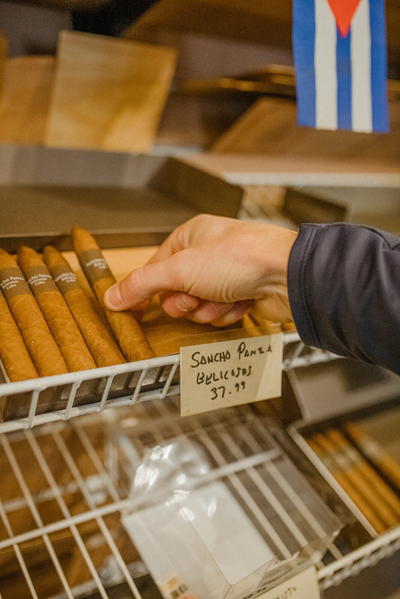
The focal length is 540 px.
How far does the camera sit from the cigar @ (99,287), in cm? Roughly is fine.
39 cm

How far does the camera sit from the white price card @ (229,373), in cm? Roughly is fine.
38 cm

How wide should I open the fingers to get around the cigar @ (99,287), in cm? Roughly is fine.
2 cm

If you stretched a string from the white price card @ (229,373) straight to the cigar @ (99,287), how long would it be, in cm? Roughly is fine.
11 cm

